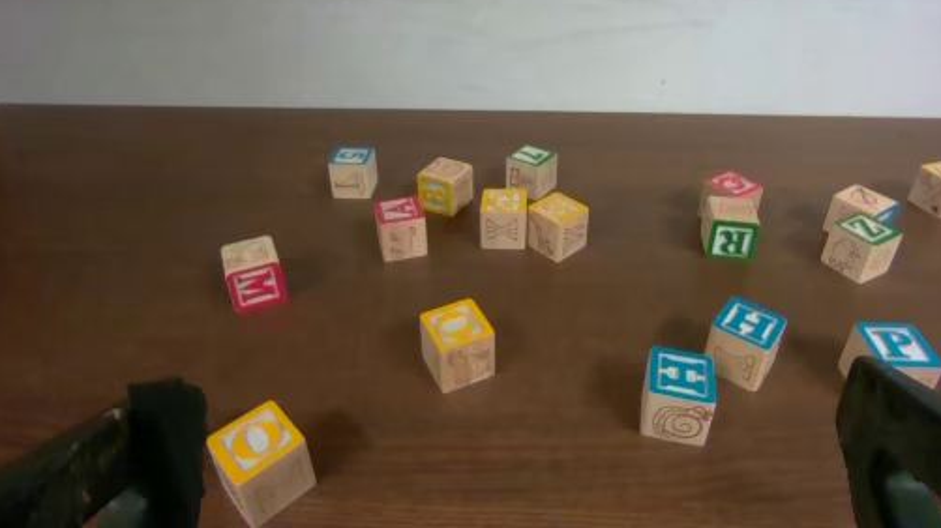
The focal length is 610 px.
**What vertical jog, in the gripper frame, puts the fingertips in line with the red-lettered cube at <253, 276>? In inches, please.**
Move 5.0 inches down.

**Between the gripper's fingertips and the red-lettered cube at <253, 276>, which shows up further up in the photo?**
In the photo, the red-lettered cube at <253, 276> appears further up.

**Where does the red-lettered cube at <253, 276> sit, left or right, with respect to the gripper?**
My answer: left.

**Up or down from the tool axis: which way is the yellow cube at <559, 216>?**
Move down.

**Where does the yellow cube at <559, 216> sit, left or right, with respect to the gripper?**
My answer: right.

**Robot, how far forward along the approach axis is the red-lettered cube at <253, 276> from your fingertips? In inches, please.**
The red-lettered cube at <253, 276> is 8.9 inches ahead.

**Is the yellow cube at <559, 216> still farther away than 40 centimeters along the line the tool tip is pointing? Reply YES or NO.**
NO

